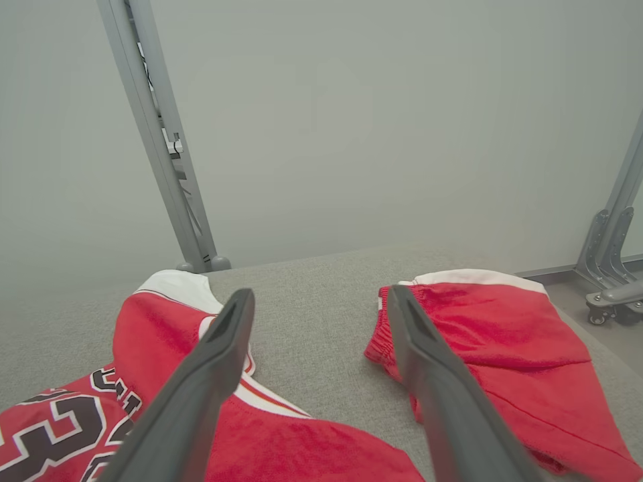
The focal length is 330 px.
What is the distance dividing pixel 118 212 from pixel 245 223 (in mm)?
244

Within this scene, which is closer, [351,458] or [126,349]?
[351,458]

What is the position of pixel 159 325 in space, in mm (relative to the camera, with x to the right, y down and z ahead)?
(-129, 67, 256)

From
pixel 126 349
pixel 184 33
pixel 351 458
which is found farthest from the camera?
pixel 184 33

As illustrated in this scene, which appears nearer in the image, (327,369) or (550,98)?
(327,369)

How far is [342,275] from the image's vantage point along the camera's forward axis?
0.40m

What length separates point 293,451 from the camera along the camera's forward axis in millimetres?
180

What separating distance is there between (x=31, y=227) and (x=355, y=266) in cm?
64.8

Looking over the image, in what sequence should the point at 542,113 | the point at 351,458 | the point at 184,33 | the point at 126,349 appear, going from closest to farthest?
the point at 351,458 → the point at 126,349 → the point at 184,33 → the point at 542,113

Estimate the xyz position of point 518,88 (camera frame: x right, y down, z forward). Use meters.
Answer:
(0.371, -0.288, 0.644)

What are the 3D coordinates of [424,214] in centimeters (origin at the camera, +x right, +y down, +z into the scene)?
(22.5, -5.7, 73.9)

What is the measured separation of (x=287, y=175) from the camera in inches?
26.32

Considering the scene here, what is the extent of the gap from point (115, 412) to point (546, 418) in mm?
264

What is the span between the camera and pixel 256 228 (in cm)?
71.1

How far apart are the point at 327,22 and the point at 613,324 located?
92.0 cm

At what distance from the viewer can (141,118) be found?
1.934 feet

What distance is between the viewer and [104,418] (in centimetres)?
19.3

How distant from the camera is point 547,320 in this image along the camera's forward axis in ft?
0.84

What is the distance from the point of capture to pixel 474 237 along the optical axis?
0.78 m

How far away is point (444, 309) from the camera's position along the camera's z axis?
0.28m

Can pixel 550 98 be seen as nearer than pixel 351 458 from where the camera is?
No

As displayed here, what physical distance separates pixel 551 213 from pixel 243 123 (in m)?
0.71

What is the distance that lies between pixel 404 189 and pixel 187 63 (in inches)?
18.22
